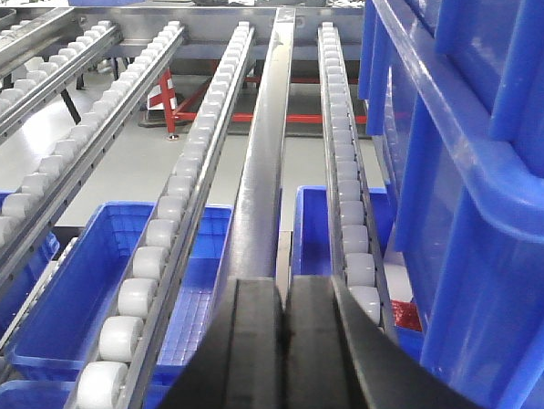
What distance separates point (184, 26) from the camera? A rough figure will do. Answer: It's roughly 0.94 meters from the lens.
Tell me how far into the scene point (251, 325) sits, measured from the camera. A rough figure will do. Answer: Around 0.09 meters.
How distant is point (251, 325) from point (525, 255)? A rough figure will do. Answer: About 0.13 meters.
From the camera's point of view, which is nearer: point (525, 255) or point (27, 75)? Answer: The nearer one is point (525, 255).
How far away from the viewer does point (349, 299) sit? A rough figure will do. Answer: Roughly 0.10 meters from the viewpoint.
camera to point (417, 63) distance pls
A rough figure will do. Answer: About 0.26 meters.
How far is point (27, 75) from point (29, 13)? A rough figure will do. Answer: It comes to 0.41 meters.
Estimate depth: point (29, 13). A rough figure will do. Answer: Depth: 1.02 meters.
